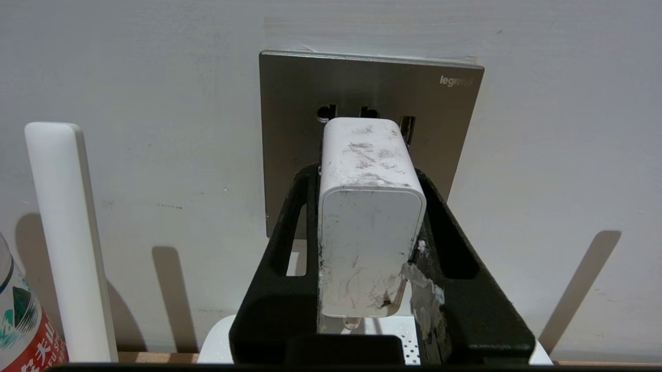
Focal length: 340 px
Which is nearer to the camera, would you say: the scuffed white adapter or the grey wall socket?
The scuffed white adapter

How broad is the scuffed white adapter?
3.1 centimetres

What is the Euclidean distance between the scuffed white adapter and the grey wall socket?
5.9 centimetres

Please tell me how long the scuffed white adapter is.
7.2 centimetres

